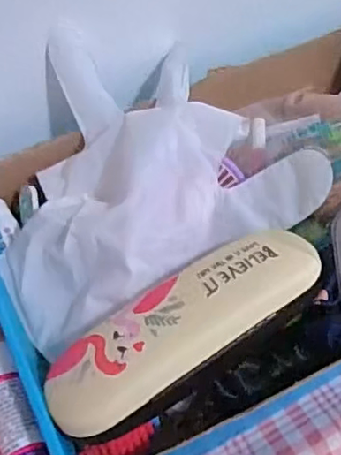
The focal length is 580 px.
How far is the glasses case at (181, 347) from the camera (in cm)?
30.4
